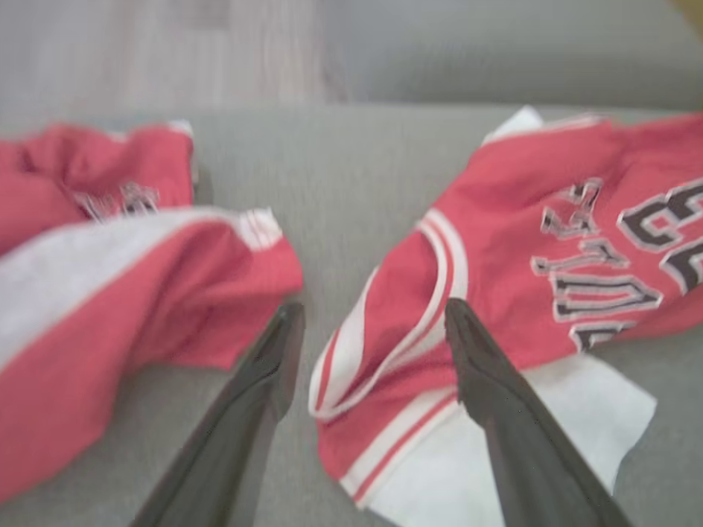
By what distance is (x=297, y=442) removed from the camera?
7.11 inches

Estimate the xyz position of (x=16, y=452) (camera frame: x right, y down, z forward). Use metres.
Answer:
(-0.132, 0.075, 0.140)

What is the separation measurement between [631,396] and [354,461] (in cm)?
14.9

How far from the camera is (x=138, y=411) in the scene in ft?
0.60

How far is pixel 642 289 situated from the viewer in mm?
191

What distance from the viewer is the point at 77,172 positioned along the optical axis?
210mm

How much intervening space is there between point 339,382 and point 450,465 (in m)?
0.08

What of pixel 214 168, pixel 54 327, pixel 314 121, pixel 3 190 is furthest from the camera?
pixel 314 121

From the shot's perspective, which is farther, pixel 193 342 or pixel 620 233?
pixel 620 233

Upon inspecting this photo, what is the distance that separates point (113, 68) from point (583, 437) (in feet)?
3.65

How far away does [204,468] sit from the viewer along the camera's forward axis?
6.0 centimetres

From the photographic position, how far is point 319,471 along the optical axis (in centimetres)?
17.5

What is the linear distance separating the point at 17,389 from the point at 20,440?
0.02 m

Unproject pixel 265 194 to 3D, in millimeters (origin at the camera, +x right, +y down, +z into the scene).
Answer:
(-60, -48, 260)

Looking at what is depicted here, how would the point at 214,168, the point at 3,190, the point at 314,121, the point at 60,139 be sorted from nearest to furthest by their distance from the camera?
the point at 3,190
the point at 60,139
the point at 214,168
the point at 314,121

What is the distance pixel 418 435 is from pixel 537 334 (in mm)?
81

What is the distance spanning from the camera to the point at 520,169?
23.2cm

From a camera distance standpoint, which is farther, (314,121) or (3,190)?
(314,121)

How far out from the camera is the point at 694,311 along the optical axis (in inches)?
7.88

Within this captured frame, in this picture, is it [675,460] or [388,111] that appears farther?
[388,111]

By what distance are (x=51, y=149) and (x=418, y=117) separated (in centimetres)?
26.3

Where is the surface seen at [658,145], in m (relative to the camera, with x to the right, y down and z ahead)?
(0.250, -0.097, 0.279)

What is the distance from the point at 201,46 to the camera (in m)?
0.94
